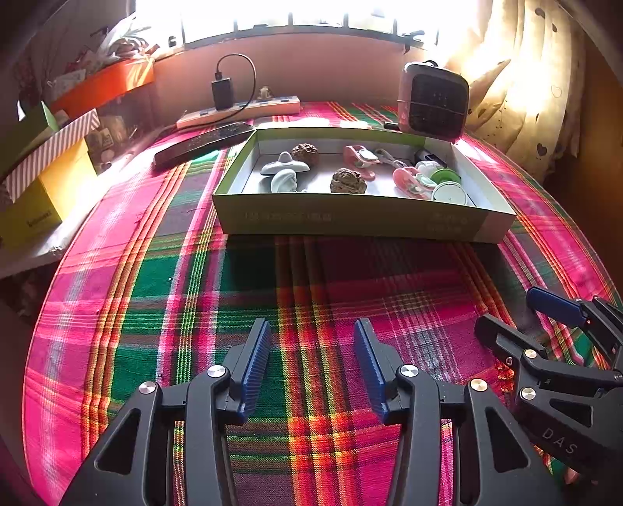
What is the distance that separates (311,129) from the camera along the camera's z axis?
23.7 cm

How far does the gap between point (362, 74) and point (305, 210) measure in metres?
0.577

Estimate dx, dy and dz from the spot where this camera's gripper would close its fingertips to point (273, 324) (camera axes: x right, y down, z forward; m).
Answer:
(-0.021, -0.002, 0.000)

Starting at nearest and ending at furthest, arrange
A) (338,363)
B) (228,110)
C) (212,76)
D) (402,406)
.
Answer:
(402,406), (338,363), (228,110), (212,76)

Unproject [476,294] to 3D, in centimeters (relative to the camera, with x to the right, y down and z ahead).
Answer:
(11.6, 2.1, 14.0)

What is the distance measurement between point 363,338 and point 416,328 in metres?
0.047

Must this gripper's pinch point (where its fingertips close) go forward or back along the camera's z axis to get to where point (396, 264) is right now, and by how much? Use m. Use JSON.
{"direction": "forward", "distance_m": 0.027}

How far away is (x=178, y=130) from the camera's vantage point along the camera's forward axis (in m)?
0.381

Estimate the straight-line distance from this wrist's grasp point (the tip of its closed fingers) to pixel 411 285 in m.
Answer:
0.070

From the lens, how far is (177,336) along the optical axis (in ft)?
0.405

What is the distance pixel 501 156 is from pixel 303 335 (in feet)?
1.715

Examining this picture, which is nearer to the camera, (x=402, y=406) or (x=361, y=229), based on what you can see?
(x=402, y=406)

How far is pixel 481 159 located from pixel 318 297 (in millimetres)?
386

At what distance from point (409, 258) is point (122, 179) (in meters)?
0.394

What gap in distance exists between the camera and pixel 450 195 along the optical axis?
0.574 ft

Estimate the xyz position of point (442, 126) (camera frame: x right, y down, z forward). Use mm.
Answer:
(205, -217, 290)

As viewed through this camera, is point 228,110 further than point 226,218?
Yes

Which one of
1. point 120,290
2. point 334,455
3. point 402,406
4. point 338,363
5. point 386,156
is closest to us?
point 402,406

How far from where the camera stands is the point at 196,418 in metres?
0.053

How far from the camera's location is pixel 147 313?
132mm

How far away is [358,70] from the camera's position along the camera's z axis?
463mm

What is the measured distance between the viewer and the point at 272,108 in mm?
390

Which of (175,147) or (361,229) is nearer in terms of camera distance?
(361,229)

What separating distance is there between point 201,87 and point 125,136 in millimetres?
231

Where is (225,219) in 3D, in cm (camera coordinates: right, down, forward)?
(-6.1, -3.2, 16.0)

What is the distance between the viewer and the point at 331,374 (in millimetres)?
112

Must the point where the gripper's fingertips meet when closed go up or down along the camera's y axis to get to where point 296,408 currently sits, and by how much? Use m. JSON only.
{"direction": "down", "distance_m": 0.035}
